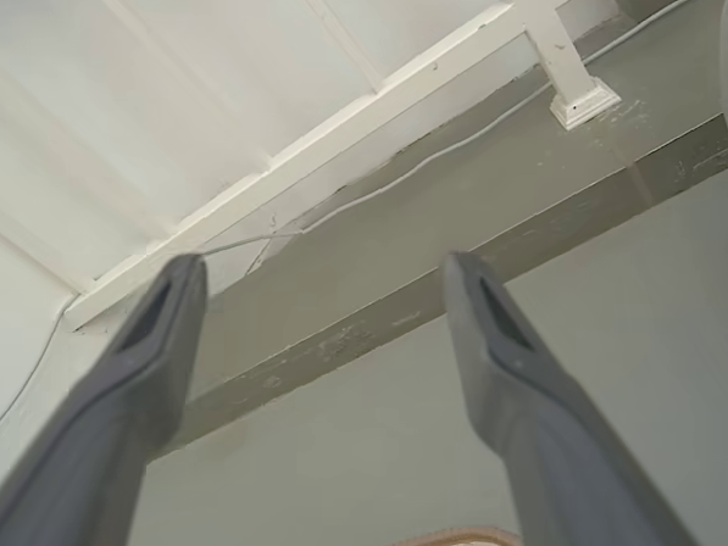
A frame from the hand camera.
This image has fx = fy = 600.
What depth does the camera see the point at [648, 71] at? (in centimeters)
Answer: Roughly 76.8 cm
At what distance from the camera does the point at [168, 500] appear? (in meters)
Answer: Roughly 0.897 m
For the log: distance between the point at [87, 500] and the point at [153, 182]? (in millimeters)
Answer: Roughly 1068 mm
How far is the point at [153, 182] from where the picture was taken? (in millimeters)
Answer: Roughly 1054 mm
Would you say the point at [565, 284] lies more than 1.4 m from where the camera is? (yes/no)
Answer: No
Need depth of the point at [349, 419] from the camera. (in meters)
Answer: Roughly 0.790 m
